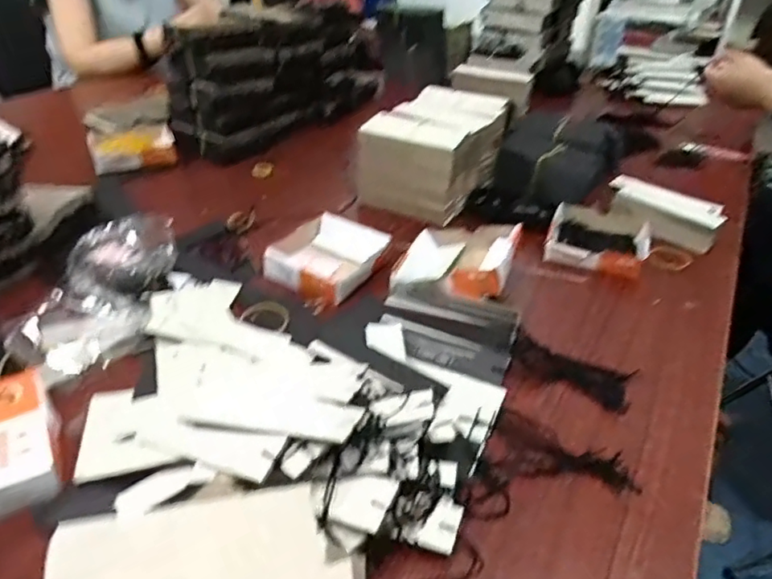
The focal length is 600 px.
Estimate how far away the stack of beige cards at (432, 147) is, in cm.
83.0
